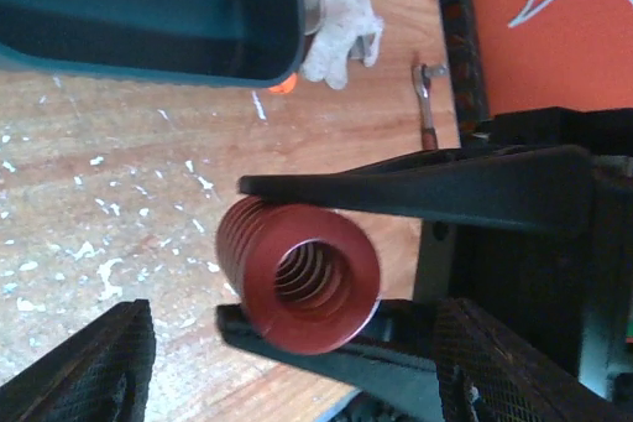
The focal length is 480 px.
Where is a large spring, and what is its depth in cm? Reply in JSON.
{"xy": [301, 265], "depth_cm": 11.1}
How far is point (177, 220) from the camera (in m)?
0.362
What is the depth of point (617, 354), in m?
0.112
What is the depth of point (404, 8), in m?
0.628
